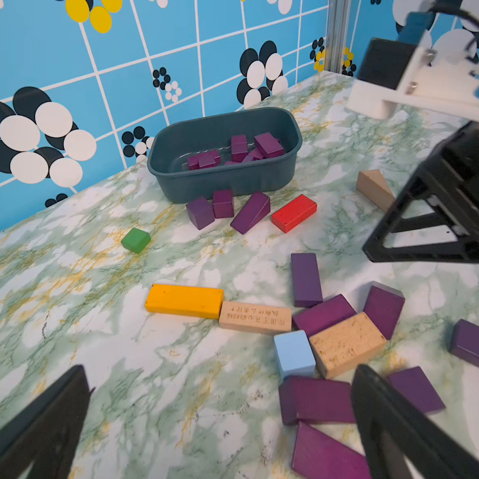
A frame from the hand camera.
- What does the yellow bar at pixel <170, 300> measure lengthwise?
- 90 millimeters
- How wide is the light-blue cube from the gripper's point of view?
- 32 millimeters
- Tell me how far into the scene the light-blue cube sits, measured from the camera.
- 247 millimeters
